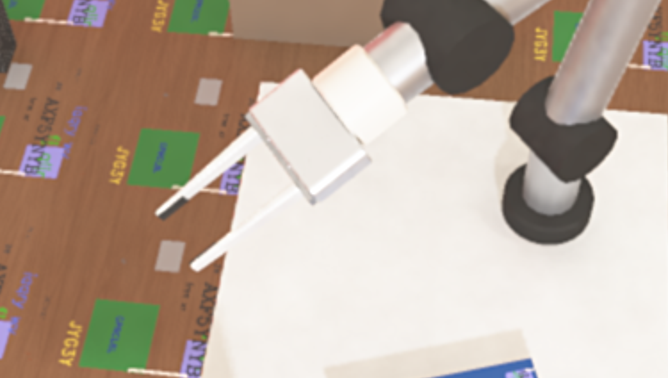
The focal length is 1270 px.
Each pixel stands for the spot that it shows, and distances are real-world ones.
The spot at x=266, y=377 is how far from the spot at x=535, y=29? Tell me briefly. Answer: Around 4.6 ft.
Which is at less depth: the spot at x=503, y=34 or the spot at x=266, y=377? Tell me briefly. Answer: That's the spot at x=503, y=34.
Is the spot at x=588, y=207 less than 6 ft out from the lens? True or false? Answer: True
